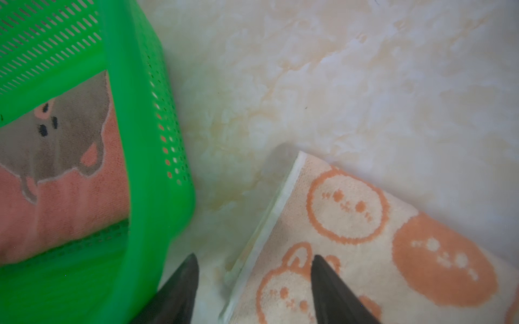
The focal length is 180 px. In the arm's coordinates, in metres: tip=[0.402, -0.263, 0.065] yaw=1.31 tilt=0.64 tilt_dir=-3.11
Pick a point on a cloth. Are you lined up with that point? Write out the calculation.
Cloth: at (65, 196)
Where the gripper would land, going straight down: (265, 238)
Error right in the image ≈ -0.181 m
Error up in the image ≈ 0.032 m
Image right, in the arm's axes = (cos(yaw), sin(yaw)) = (cos(1.31), sin(1.31)) = (0.258, 0.966)
Image up, in the arm's axes = (-sin(yaw), cos(yaw)) = (-0.966, 0.258)
Move = error right · image right + error up · image up = -0.181 · (0.258, 0.966) + 0.032 · (-0.966, 0.258) = (-0.078, -0.167) m
New position = tip + move = (0.402, -0.263) + (-0.078, -0.167) = (0.324, -0.430) m
Distance to move = √((-0.078)² + (-0.167)²) = 0.184 m
Lined up (within 0.02 m)? 0.184 ≥ 0.02, so no
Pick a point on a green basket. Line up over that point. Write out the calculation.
Green basket: at (87, 27)
Where the gripper would land, going straight down: (265, 238)
Error right in the image ≈ -0.166 m
Error up in the image ≈ 0.182 m
Image right, in the arm's axes = (cos(yaw), sin(yaw)) = (cos(1.31), sin(1.31)) = (0.258, 0.966)
Image up, in the arm's axes = (-sin(yaw), cos(yaw)) = (-0.966, 0.258)
Move = error right · image right + error up · image up = -0.166 · (0.258, 0.966) + 0.182 · (-0.966, 0.258) = (-0.219, -0.113) m
New position = tip + move = (0.402, -0.263) + (-0.219, -0.113) = (0.183, -0.376) m
Distance to move = √((-0.219)² + (-0.113)²) = 0.246 m
Already lined up (within 0.02 m)? 0.246 ≥ 0.02, so no
